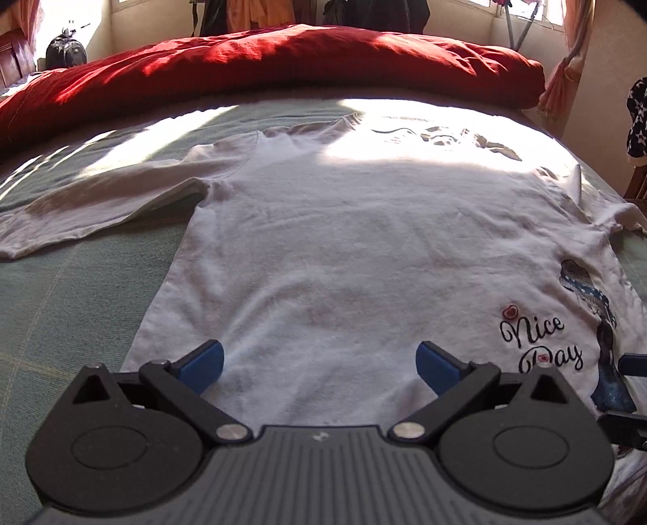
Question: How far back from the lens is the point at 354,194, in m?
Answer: 0.257m

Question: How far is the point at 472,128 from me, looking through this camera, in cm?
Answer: 44.8cm

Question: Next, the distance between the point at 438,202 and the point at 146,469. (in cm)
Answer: 27.4cm

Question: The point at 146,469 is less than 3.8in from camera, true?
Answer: Yes

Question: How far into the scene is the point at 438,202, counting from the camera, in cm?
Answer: 25.4cm

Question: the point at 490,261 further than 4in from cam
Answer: Yes

